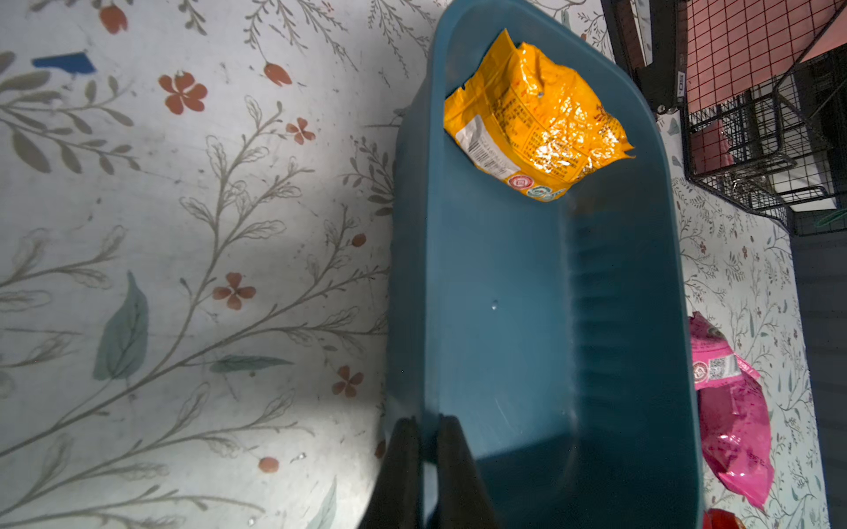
hmm, the pink bag at (730, 397)... left of my hand or right?
Answer:
The pink bag at (730, 397) is positioned to the gripper's right.
side-to-side offset of the orange-yellow bag at (527, 120) from fingertips
I need it in mm.
Answer:
The off-center distance of the orange-yellow bag at (527, 120) from the gripper centerline is 54 millimetres to the right.
How far ahead, along the approach direction, is the pink bag at (730, 397) from the gripper fingers? I need it in mm.
Answer:
Ignoring sideways offset, the pink bag at (730, 397) is ahead of the fingertips along the gripper's axis by 121 millimetres.
